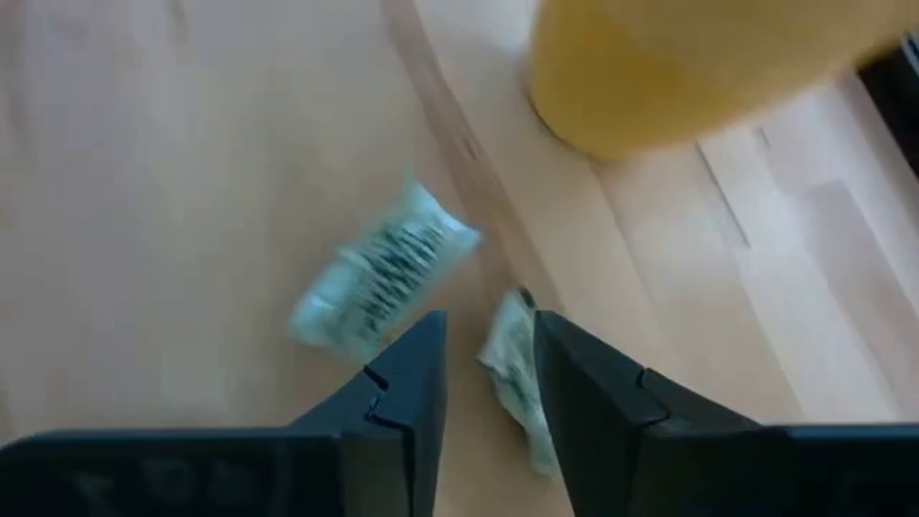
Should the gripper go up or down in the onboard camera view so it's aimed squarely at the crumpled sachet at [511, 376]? Down.
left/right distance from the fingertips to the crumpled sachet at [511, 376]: 0.2in right.
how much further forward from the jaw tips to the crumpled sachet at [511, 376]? About 0.5in.
